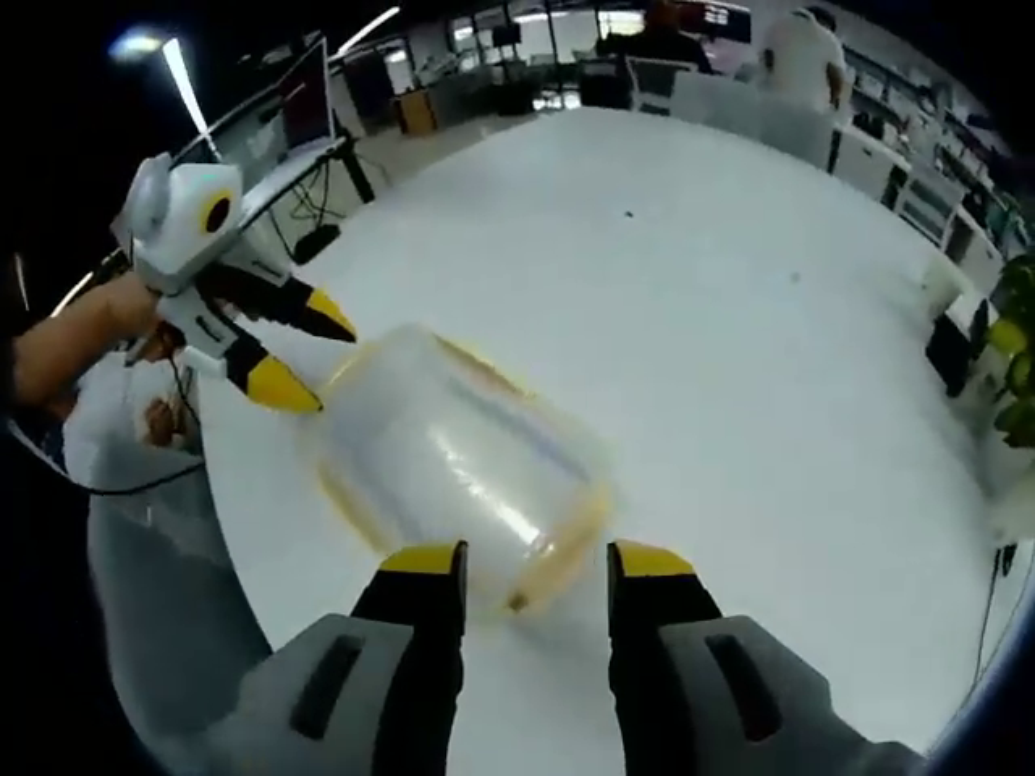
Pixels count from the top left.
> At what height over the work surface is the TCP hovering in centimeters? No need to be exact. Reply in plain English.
I'd estimate 7 centimetres.
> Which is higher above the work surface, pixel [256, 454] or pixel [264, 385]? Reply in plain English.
It's pixel [264, 385].
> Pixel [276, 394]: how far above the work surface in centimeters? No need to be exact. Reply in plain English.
Its height is 11 centimetres.
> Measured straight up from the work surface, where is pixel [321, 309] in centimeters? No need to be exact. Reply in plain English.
Its height is 10 centimetres.
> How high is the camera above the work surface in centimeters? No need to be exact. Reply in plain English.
The camera is at 21 centimetres.
